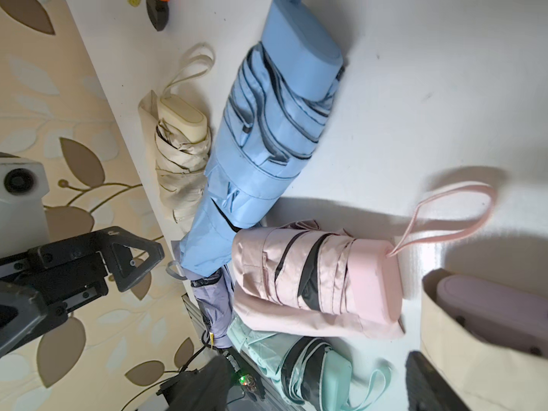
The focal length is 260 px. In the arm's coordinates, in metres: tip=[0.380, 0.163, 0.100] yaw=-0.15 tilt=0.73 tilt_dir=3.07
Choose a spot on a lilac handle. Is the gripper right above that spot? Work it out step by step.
Lilac handle: pixel (506, 314)
Going straight down, the gripper lands at: (417, 250)
Error right in the image ≈ 0.048 m
Error up in the image ≈ 0.005 m (as if seen from straight overhead; perspective puts the point's pixel below the landing spot)
Image right, in the arm's axes = (cos(yaw), sin(yaw)) = (cos(-0.15), sin(-0.15)) = (0.989, -0.149)
Image up, in the arm's axes = (-sin(yaw), cos(yaw)) = (0.149, 0.989)
Move = error right × image right + error up × image up = 0.048 × (0.989, -0.149) + 0.005 × (0.149, 0.989) = (0.048, -0.002) m
Target = tip + move = (0.380, 0.163) + (0.048, -0.002) = (0.428, 0.161) m
Distance to move = √(0.048² + (-0.002)²) = 0.048 m
Lined up (within 0.02 m)? 0.048 ≥ 0.02, so no
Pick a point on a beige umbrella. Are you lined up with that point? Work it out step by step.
Beige umbrella: pixel (179, 159)
Going straight down, the gripper lands at: (417, 250)
Error right in the image ≈ -0.250 m
Error up in the image ≈ 0.011 m
Image right, in the arm's axes = (cos(yaw), sin(yaw)) = (cos(-0.15), sin(-0.15)) = (0.989, -0.149)
Image up, in the arm's axes = (-sin(yaw), cos(yaw)) = (0.149, 0.989)
Move = error right × image right + error up × image up = -0.250 × (0.989, -0.149) + 0.011 × (0.149, 0.989) = (-0.246, 0.048) m
Target = tip + move = (0.380, 0.163) + (-0.246, 0.048) = (0.134, 0.211) m
Distance to move = √((-0.246)² + 0.048²) = 0.251 m
Lined up (within 0.02 m)? 0.251 ≥ 0.02, so no
